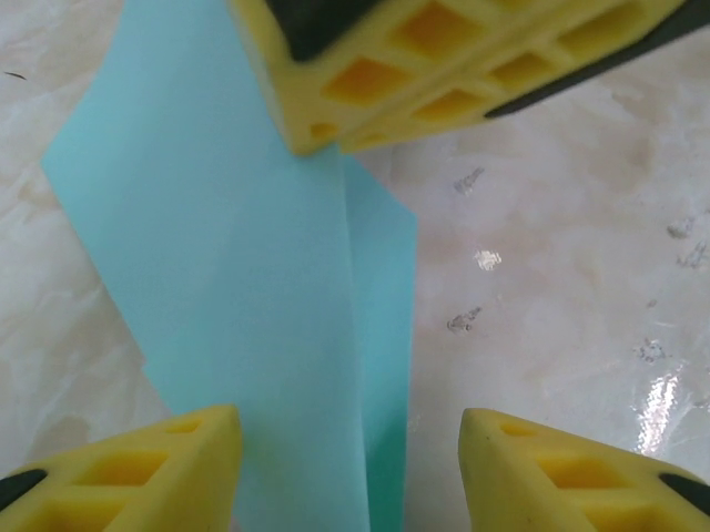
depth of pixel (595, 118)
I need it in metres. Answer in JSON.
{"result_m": 0.168}
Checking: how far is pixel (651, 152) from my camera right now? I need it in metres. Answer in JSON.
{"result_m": 0.160}
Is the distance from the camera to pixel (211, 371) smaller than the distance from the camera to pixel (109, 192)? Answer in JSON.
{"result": true}
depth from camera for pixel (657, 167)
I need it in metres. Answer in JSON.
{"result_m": 0.157}
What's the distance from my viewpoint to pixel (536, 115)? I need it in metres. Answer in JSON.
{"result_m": 0.170}
